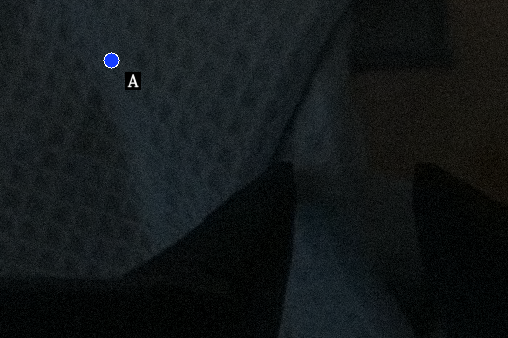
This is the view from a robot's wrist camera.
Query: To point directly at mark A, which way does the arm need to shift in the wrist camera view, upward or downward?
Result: up
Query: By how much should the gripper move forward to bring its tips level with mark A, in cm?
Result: 2.8
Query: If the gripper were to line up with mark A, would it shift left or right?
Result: left
